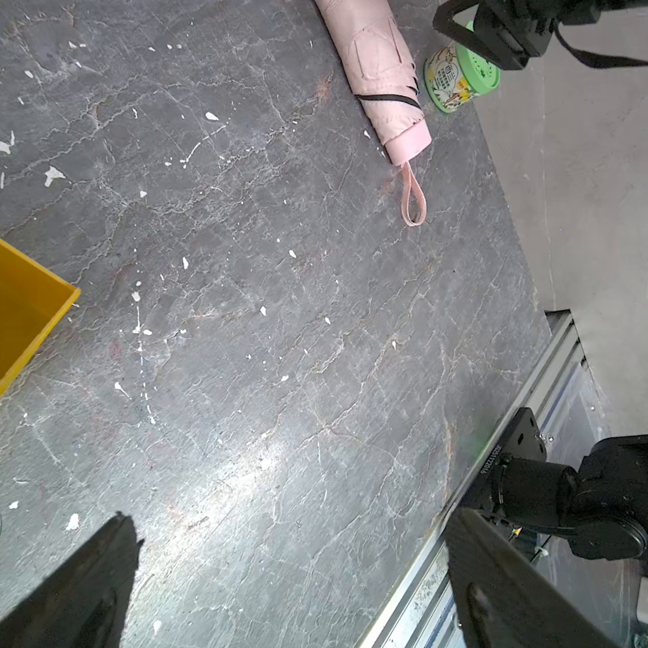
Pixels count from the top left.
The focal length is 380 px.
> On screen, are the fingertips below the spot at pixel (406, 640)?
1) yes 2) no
2) no
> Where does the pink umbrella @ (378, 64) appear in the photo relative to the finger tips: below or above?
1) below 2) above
2) above
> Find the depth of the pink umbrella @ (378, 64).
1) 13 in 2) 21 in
1) 13 in
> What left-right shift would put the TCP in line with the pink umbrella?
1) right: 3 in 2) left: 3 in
1) right: 3 in
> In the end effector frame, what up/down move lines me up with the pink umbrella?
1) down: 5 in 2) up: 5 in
2) up: 5 in
